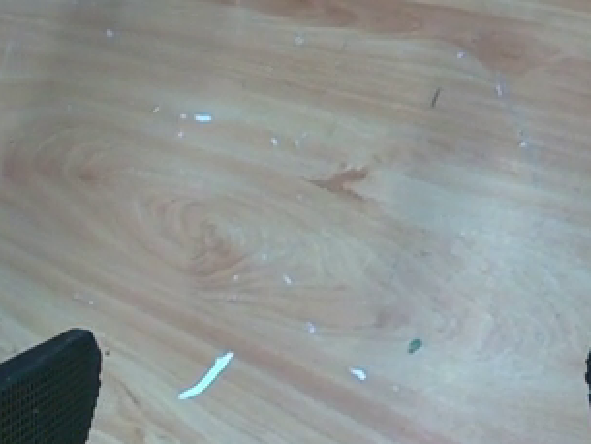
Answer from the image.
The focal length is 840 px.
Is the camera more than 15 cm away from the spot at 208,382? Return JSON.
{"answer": true}
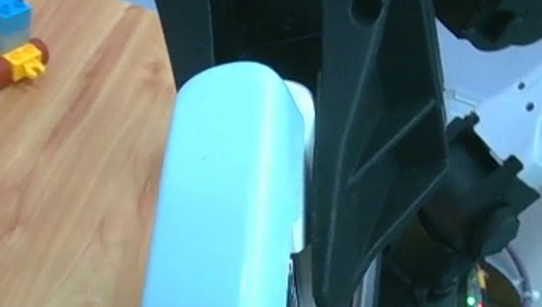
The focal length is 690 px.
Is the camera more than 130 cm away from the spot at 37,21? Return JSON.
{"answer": false}
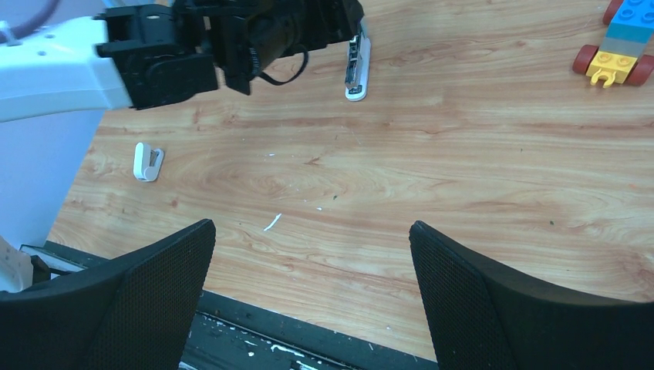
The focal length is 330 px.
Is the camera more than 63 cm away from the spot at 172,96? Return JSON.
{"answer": false}
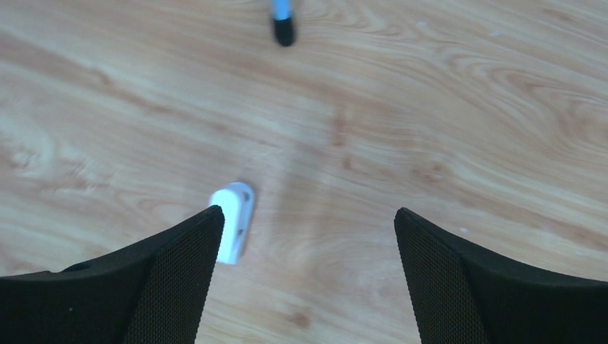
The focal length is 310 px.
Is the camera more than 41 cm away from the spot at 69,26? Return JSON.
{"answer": false}
